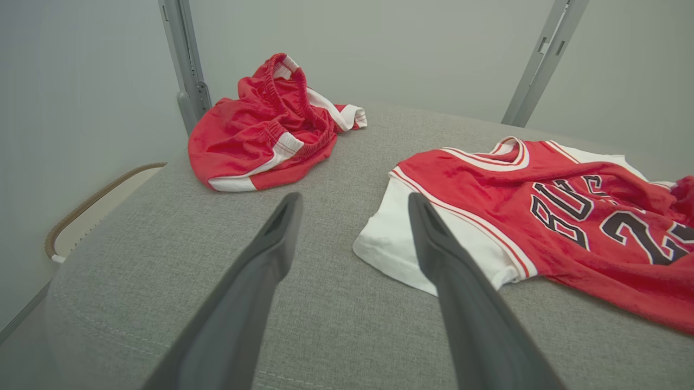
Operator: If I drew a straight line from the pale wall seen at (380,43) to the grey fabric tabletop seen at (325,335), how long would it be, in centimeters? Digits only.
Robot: 73.9
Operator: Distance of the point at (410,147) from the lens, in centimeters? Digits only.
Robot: 36.8
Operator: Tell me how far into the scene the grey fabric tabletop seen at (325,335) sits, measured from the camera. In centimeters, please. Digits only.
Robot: 19.0
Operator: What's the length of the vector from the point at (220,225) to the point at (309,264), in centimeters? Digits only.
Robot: 9.4
